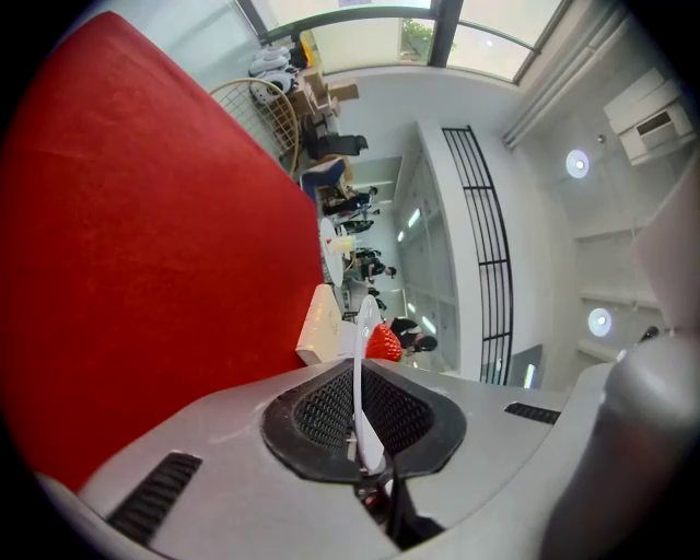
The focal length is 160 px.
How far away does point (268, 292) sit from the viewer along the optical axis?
0.27 meters

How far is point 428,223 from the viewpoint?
361.8 centimetres

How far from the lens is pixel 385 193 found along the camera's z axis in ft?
15.79

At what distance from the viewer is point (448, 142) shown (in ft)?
8.29

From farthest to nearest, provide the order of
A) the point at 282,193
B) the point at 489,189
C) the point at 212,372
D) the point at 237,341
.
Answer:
the point at 489,189 > the point at 282,193 > the point at 237,341 > the point at 212,372

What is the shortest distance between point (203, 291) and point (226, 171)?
6.78 inches

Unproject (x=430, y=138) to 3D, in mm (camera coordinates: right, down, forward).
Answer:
(1473, -2709, 2444)

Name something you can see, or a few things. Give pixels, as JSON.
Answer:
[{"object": "plate", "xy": [358, 372]}, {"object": "strawberry", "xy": [383, 343]}]

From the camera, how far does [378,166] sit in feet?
13.27

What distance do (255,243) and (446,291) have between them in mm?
3748

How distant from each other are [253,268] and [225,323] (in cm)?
9.8

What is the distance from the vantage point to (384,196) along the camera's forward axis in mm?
4822

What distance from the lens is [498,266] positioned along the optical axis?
8.337ft

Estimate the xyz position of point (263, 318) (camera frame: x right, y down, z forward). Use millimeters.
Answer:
(-147, 65, 244)

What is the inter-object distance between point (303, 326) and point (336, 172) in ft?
4.84

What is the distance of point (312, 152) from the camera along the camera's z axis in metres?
1.87

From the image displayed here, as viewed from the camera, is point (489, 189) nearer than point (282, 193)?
No

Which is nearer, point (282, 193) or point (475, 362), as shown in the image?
point (282, 193)
